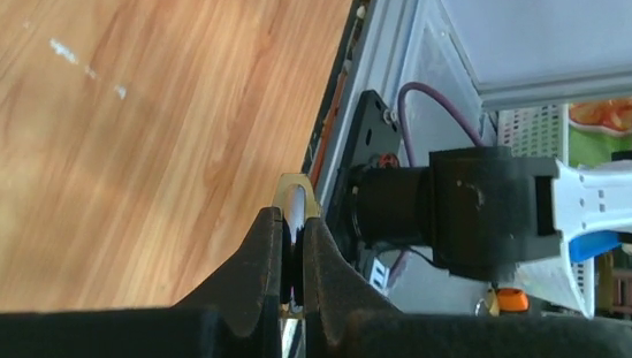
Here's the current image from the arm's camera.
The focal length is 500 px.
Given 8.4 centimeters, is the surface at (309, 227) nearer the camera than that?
No.
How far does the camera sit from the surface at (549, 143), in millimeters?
683
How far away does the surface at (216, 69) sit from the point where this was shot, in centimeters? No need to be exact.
29
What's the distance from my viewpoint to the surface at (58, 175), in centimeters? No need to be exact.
21
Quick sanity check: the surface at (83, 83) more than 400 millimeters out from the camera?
No.
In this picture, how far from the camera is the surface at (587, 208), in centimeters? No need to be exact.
36
